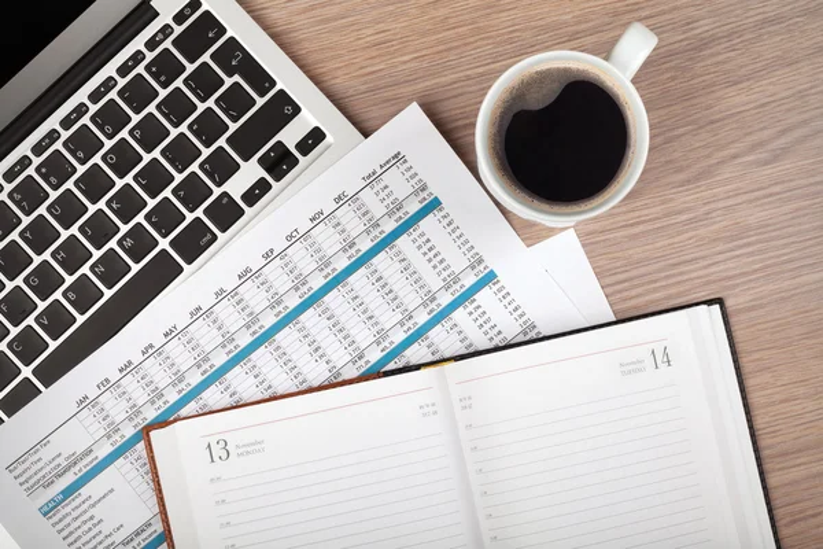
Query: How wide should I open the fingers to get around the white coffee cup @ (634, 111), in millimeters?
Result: That'd be about 82 mm.
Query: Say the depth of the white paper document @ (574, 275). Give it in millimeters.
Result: Estimated at 621 mm.
